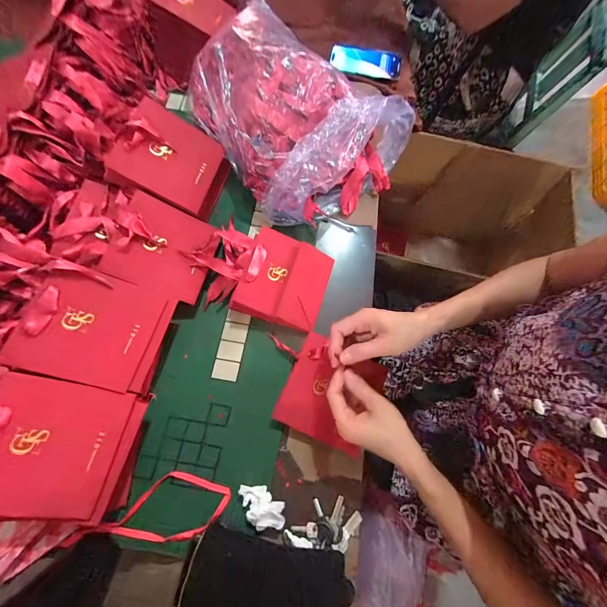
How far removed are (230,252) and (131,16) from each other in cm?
50.0

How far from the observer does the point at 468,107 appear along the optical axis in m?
0.80

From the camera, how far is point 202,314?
1.548ft

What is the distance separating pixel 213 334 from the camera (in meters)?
0.47

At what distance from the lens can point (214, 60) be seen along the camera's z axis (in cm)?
48.7

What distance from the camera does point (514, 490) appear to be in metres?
0.26

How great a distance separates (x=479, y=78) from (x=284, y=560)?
1.09 metres

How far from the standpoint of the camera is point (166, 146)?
461 mm

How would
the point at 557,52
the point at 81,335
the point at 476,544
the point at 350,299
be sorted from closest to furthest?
the point at 476,544 < the point at 81,335 < the point at 350,299 < the point at 557,52

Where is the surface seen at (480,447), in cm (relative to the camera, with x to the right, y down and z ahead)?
(19.1, 15.6, 31.2)

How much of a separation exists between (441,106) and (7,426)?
3.660 feet

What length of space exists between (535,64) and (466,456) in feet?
3.67

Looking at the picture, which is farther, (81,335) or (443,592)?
(443,592)

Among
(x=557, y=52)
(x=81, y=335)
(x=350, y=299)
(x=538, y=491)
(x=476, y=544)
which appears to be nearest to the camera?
(x=538, y=491)

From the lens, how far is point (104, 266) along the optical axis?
40.9 cm

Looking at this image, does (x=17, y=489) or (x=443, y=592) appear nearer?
(x=17, y=489)

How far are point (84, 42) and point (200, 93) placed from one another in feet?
0.72

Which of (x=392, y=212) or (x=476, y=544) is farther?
(x=392, y=212)

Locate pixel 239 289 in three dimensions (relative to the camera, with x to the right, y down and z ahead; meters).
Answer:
(-0.098, -0.022, 0.440)

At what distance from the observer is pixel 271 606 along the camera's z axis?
352 millimetres

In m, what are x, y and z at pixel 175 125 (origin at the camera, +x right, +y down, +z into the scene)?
(-0.209, -0.290, 0.468)

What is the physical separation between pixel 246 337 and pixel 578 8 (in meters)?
1.04

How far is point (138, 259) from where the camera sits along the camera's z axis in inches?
16.86
